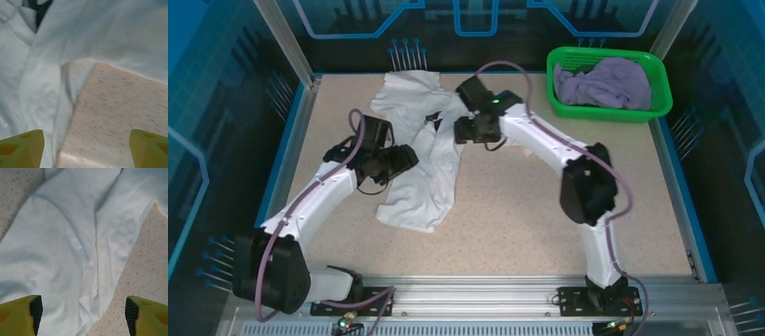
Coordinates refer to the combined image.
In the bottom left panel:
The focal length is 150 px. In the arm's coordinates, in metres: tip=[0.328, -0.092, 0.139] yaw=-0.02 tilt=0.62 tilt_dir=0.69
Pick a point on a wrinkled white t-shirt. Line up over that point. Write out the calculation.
Wrinkled white t-shirt: at (73, 234)
Spot straight below the gripper: (41, 267)
Offset right in the image ≈ 0.047 m
Offset up in the image ≈ 0.045 m
Image right, in the arm's axes = (cos(yaw), sin(yaw)) = (cos(-0.02), sin(-0.02)) = (1.000, -0.020)
Image up, in the arm's axes = (-sin(yaw), cos(yaw)) = (0.020, 1.000)
Move = offset right × image right + offset up × image up = 0.047 × (1.000, -0.020) + 0.045 × (0.020, 1.000) = (0.048, 0.044) m
Goal = tip + move = (0.328, -0.092) + (0.048, 0.044) = (0.376, -0.048) m
Distance to move = √(0.048² + 0.044²) = 0.065 m
Lined up before moving (within 0.02 m)? 0.065 ≥ 0.02, so no
